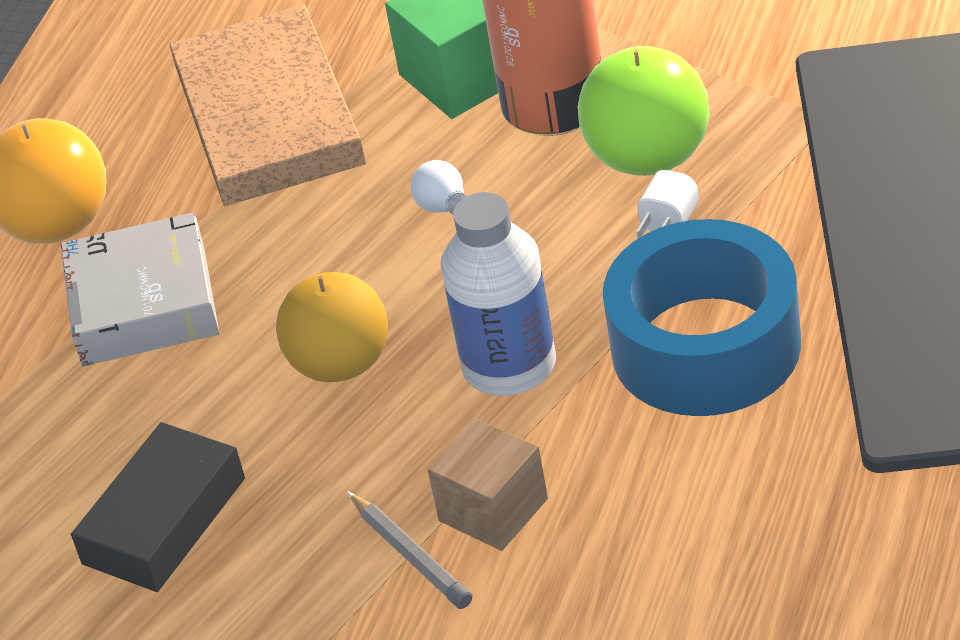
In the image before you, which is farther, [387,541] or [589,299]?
[589,299]

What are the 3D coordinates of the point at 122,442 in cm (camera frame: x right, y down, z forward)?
(-20.3, 6.9, 157.4)

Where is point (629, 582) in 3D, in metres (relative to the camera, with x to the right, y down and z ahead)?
(0.078, 0.137, 1.452)

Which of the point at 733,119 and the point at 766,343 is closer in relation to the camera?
the point at 766,343

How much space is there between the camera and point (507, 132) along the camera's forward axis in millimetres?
1717

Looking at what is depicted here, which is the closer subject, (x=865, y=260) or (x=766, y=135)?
(x=865, y=260)

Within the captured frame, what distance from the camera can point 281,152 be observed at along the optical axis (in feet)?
5.571

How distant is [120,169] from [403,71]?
0.189m

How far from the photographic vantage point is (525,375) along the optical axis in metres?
1.550

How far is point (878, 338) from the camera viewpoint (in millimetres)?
1535

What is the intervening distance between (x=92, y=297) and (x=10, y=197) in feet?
0.286

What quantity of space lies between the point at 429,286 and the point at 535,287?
12.7cm

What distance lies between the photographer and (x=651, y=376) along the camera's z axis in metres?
1.519

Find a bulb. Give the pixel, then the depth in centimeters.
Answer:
(437, 186), 165.1 centimeters

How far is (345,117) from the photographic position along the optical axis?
1.713 m

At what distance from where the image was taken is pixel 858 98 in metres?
1.677

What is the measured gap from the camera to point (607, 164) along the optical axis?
5.432ft

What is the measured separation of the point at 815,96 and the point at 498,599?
16.20 inches
